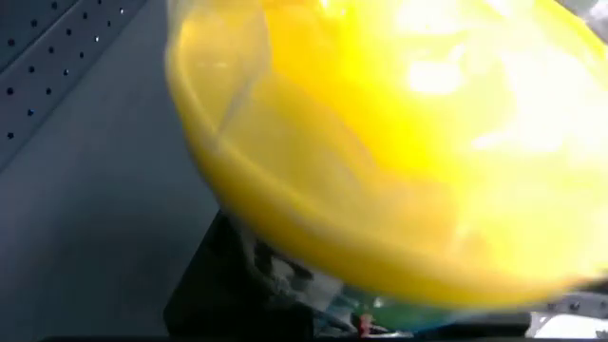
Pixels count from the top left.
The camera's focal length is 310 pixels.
> Find the depth of the spot at (199, 183).
[A] 12.3 cm
[B] 25.3 cm
B
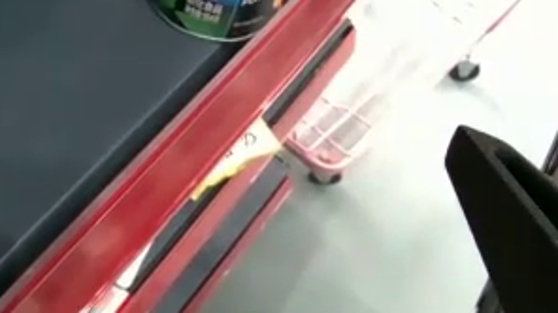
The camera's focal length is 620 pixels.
> Find the depth of the spot at (261, 295).
[A] 64.8 cm
[B] 124.4 cm
[C] 17.6 cm
[D] 33.7 cm
B
